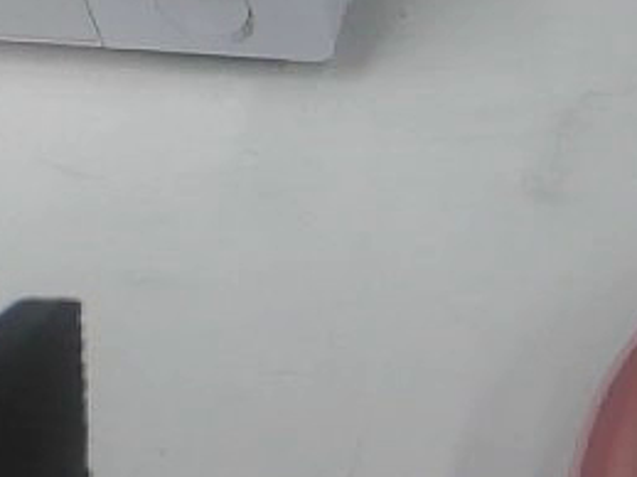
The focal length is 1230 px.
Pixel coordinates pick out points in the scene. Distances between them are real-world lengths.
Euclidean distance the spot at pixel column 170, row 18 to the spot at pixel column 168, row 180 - 6.1 centimetres
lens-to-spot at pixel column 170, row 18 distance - 45.9 centimetres
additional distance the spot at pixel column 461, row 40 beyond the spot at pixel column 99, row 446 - 7.5 centimetres
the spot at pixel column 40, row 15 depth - 47.4 centimetres
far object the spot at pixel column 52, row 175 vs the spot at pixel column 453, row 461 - the spot at pixel column 52, row 175
